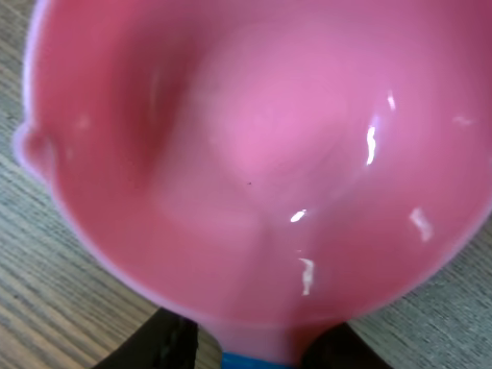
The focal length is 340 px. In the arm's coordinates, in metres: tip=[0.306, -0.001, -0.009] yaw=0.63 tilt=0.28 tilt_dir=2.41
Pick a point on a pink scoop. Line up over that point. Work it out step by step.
Pink scoop: pixel (272, 156)
Where the gripper would land: (248, 308)
Error right in the image ≈ 0.006 m
Error up in the image ≈ 0.042 m
Image right, in the arm's axes = (cos(yaw), sin(yaw)) = (cos(0.63), sin(0.63)) = (0.808, 0.589)
Image up, in the arm's axes = (-sin(yaw), cos(yaw)) = (-0.589, 0.808)
Move = error right × image right + error up × image up = 0.006 × (0.808, 0.589) + 0.042 × (-0.589, 0.808) = (-0.020, 0.037) m
Goal = tip + move = (0.306, -0.001) + (-0.020, 0.037) = (0.286, 0.036) m
Distance to move = √((-0.020)² + 0.037²) = 0.042 m
Already lined up (within 0.02 m)? 0.042 ≥ 0.02, so no
